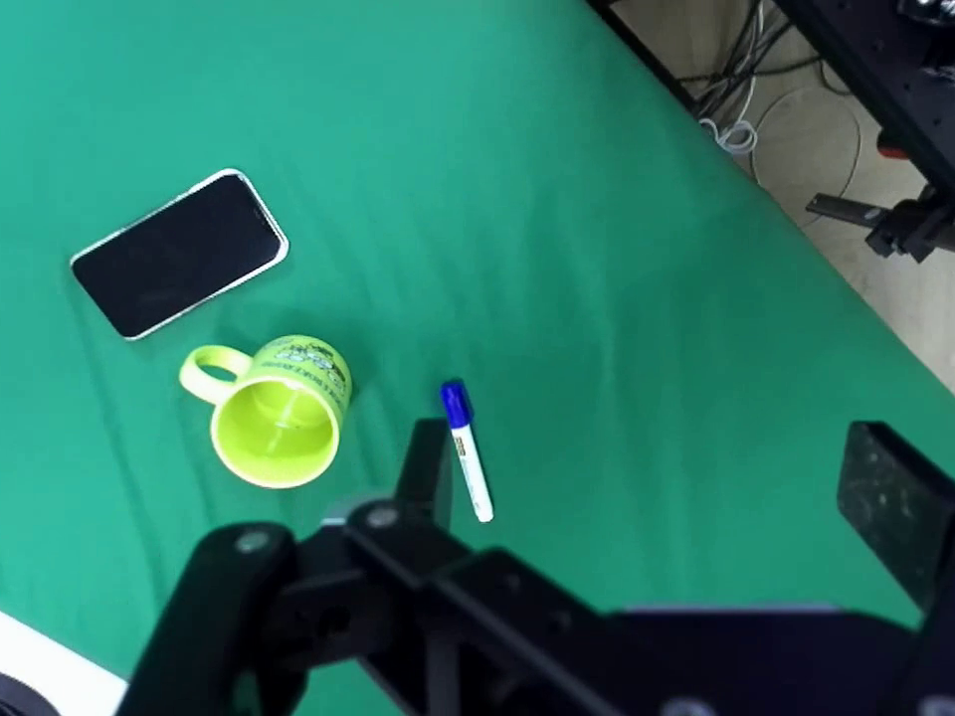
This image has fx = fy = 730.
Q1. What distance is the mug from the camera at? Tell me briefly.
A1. Roughly 59.7 cm from the viewpoint.

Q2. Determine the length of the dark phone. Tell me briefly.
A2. Around 15.1 cm, longest side.

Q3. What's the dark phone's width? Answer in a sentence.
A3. I'd put it at 7.2 cm.

